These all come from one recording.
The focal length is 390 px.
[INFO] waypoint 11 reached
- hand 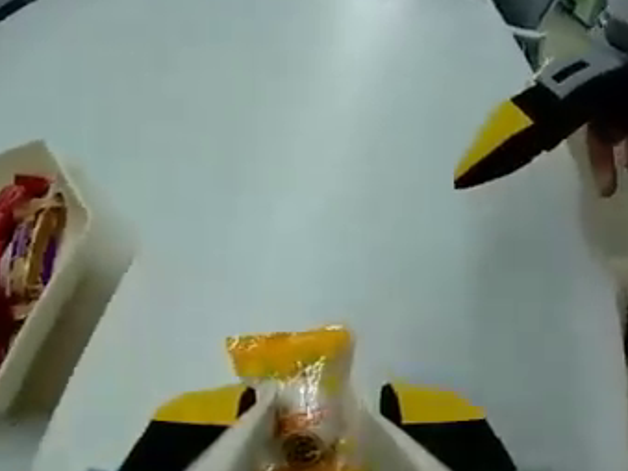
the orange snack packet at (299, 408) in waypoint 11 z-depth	0.135 meters
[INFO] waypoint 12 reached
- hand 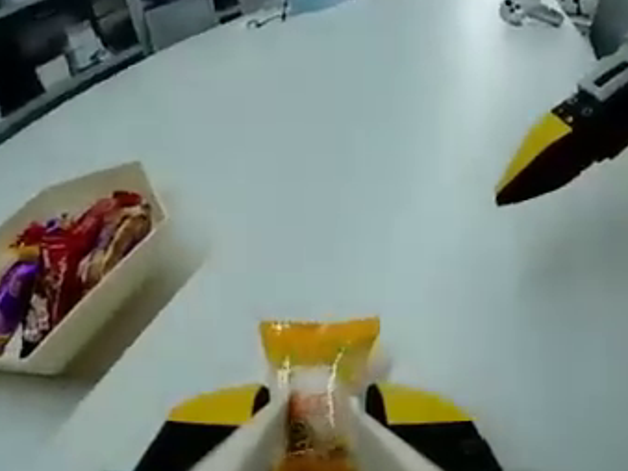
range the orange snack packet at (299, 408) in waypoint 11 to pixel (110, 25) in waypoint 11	0.585 meters
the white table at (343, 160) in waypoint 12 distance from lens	0.289 meters
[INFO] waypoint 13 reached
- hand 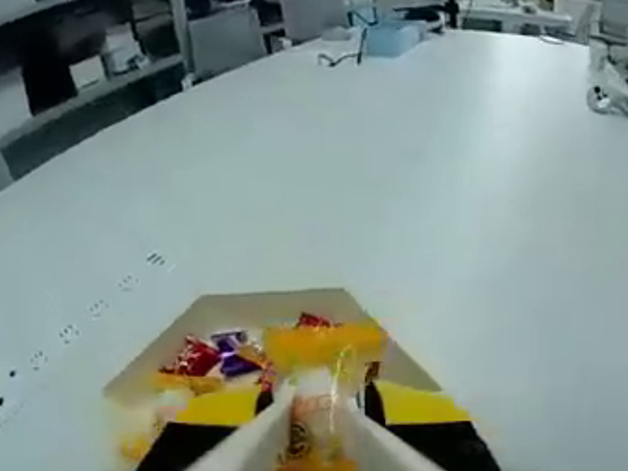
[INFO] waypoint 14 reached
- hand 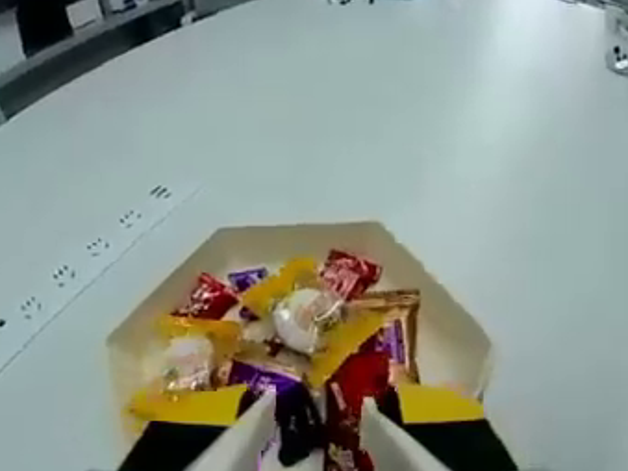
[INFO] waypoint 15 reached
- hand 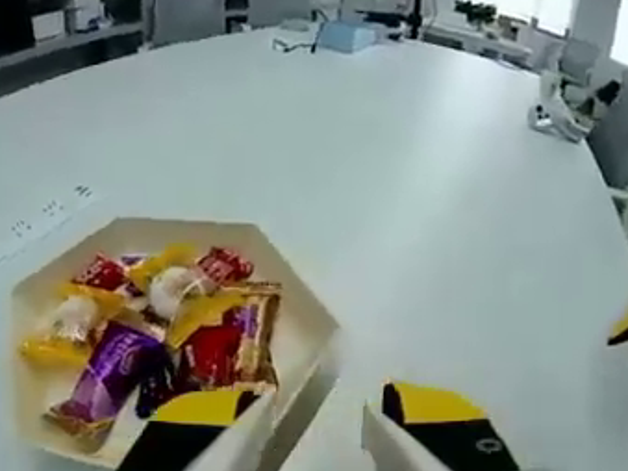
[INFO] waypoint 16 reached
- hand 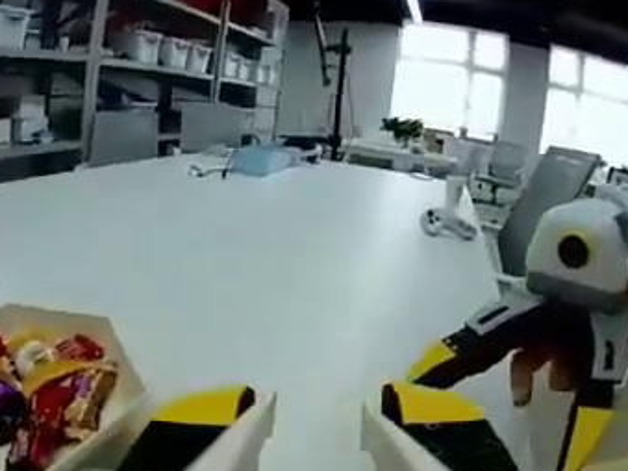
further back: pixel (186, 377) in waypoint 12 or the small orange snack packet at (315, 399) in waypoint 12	pixel (186, 377) in waypoint 12
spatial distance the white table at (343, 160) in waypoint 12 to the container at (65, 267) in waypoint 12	0.206 meters
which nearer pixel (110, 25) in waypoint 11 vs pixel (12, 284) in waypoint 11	pixel (12, 284) in waypoint 11
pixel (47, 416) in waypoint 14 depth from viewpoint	0.194 meters
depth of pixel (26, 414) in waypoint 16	0.187 meters
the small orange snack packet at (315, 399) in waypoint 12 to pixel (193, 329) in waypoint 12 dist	0.085 meters
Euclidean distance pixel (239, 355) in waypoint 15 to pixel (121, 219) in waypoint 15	0.148 meters
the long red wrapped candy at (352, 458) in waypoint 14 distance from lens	0.157 meters
